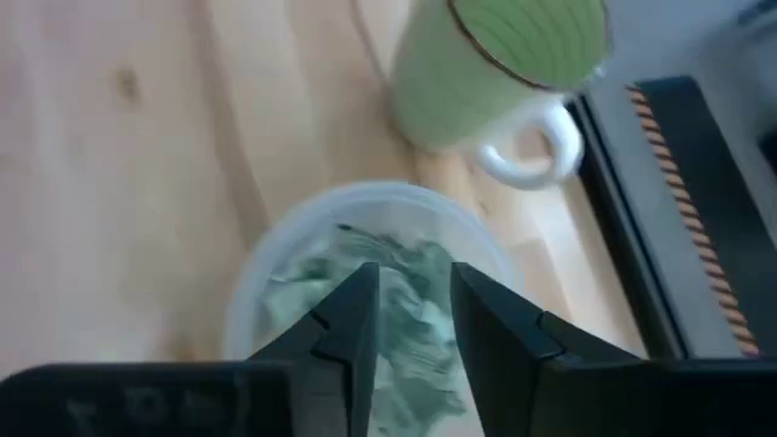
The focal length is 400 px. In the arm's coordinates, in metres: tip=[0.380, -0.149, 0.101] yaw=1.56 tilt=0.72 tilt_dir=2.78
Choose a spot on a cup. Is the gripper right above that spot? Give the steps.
Cup: at (457, 92)
Where the gripper would land: (394, 294)
Gap right in the image ≈ 0.031 m
Gap up in the image ≈ 0.089 m
Image right, in the arm's axes = (cos(yaw), sin(yaw)) = (cos(1.56), sin(1.56)) = (0.011, 1.000)
Image up, in the arm's axes = (-sin(yaw), cos(yaw)) = (-1.000, 0.011)
Move = gap right × image right + gap up × image up = 0.031 × (0.011, 1.000) + 0.089 × (-1.000, 0.011) = (-0.089, 0.032) m
Target = tip + move = (0.380, -0.149) + (-0.089, 0.032) = (0.291, -0.117) m
Distance to move = √((-0.089)² + 0.032²) = 0.095 m
Lined up (within 0.02 m)? 0.095 ≥ 0.02, so no
